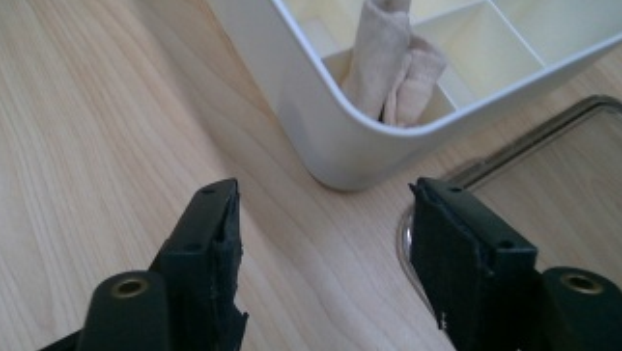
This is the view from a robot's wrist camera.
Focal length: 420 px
Question: Next, the distance between the white compartment box near 346,143 and the folded beige cloth near 389,56.
(A) 4 centimetres
(B) 2 centimetres
Answer: (A)

Question: Judging by depth only, is the surface at 395,338 nearer to the viewer than the white compartment box near 346,143?
(A) No
(B) Yes
Answer: (A)

Question: Need to know if the folded beige cloth near 389,56 is further from the camera than the surface at 107,24.
(A) Yes
(B) No
Answer: (B)

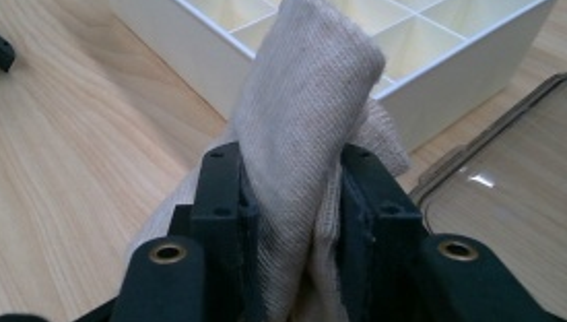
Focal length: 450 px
Question: Next, the distance between the beige rolled sock near 308,139 and the surface at 401,38.
(A) 23 centimetres
(B) 64 centimetres
(C) 107 centimetres
(D) 39 centimetres
Answer: (A)

Question: Judging by depth only, is the surface at 524,71 nearer to the viewer than the beige rolled sock near 308,139?
(A) No
(B) Yes
Answer: (A)

Question: Need to know if the surface at 23,126 is further from the camera than the surface at 279,304.
(A) Yes
(B) No
Answer: (A)

